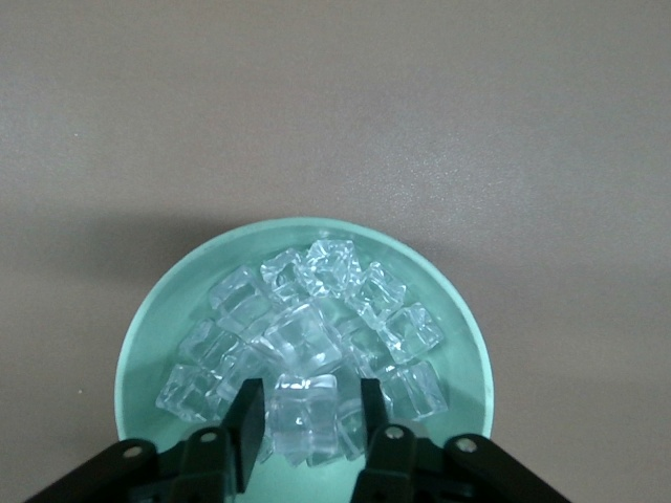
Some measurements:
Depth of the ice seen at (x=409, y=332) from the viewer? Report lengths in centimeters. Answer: Its depth is about 16.6 cm.
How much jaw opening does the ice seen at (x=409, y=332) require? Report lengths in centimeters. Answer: Close to 2.1 cm.
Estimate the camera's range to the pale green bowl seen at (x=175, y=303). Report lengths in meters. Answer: The depth is 0.156 m.
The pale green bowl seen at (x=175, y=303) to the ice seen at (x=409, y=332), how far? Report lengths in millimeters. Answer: I get 93 mm.
